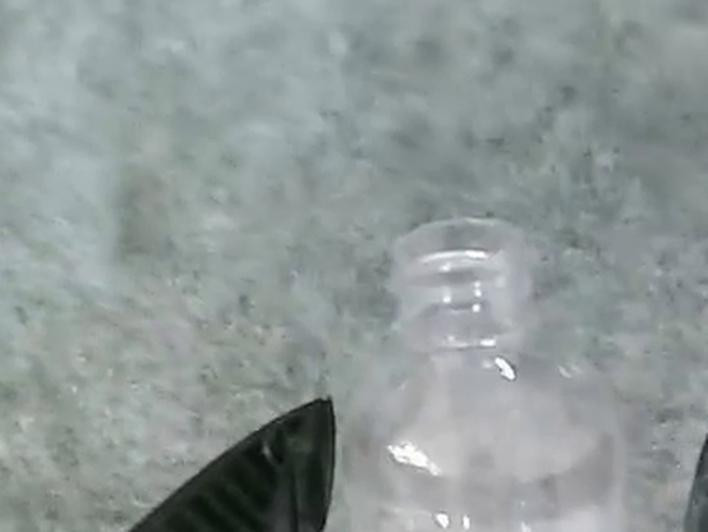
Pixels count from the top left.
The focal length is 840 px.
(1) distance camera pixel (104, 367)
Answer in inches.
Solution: 5.8 in
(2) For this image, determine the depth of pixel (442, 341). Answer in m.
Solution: 0.134 m
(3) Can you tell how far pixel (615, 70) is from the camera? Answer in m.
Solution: 0.123 m
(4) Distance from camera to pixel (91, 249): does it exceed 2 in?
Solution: Yes
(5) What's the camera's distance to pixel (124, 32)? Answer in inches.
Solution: 5.0 in
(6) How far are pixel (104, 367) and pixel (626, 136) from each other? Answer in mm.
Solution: 94 mm
